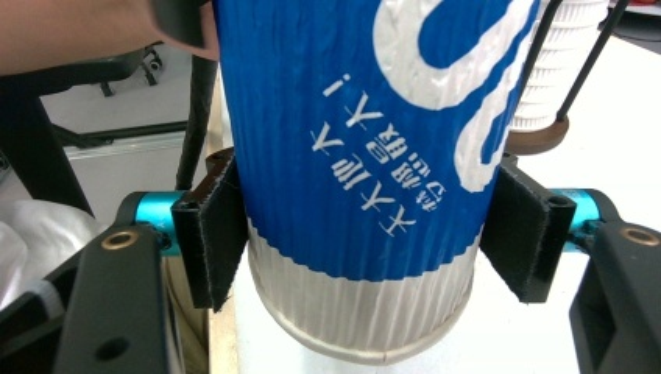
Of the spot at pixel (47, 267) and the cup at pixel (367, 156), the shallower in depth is the cup at pixel (367, 156).
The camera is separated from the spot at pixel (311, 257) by 0.08 m.
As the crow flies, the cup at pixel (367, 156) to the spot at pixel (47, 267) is 0.30 m.
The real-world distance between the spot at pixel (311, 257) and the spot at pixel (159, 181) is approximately 1.31 m.
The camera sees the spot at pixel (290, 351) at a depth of 0.17 m.
